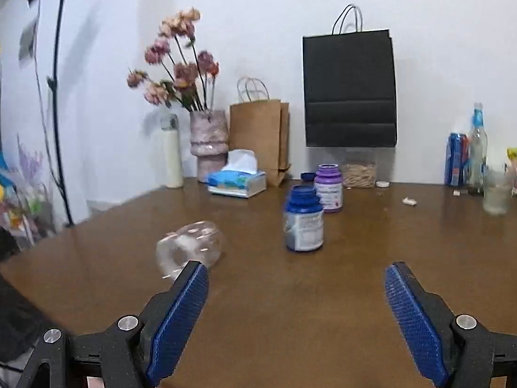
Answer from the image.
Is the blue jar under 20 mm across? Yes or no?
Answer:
no
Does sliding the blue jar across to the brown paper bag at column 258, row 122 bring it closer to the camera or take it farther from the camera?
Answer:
farther
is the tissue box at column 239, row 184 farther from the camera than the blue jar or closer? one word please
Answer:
farther
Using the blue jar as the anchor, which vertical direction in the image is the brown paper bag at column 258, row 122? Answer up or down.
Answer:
up
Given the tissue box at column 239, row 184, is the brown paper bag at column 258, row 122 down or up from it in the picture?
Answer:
up
